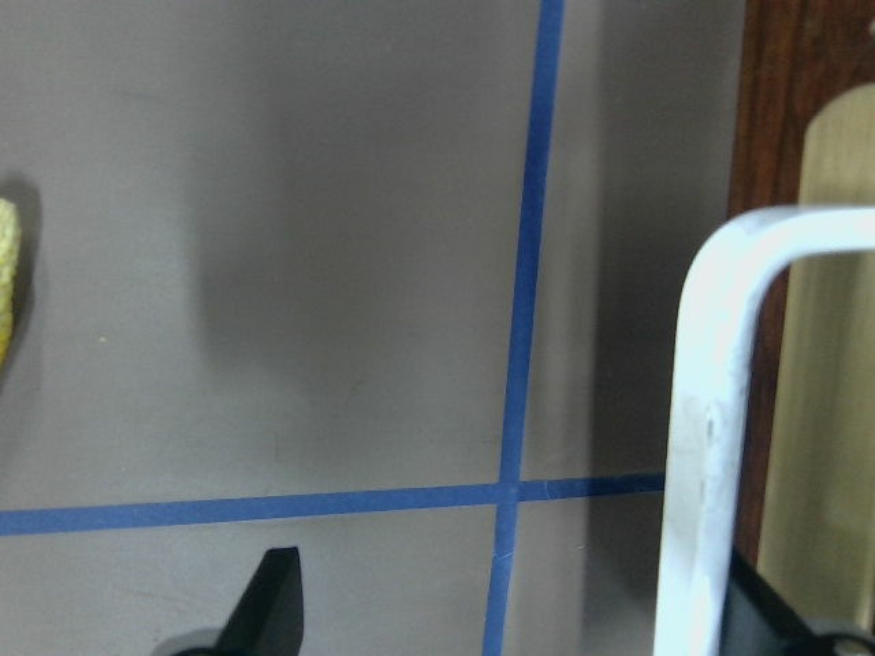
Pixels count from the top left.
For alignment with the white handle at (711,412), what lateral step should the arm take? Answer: right: 46 mm
